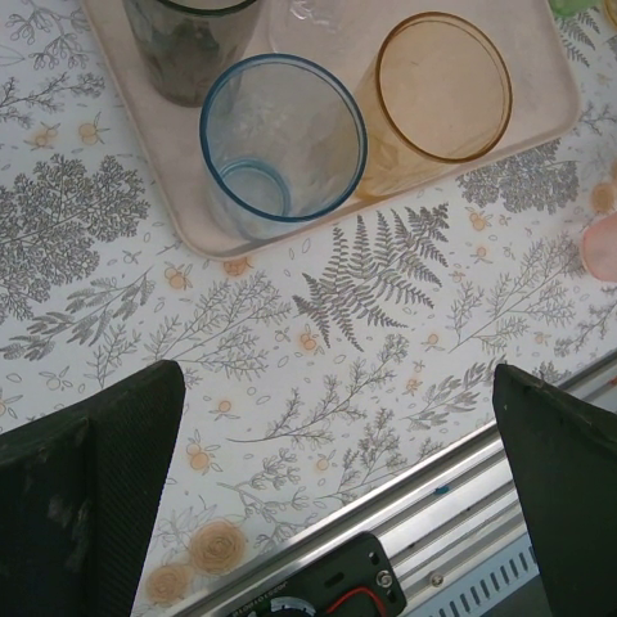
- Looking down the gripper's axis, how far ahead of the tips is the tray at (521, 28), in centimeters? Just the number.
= 40.7
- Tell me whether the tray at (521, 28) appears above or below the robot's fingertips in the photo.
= above
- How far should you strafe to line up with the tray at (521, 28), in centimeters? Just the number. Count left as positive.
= -16.5
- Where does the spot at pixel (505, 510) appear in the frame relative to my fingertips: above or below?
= below
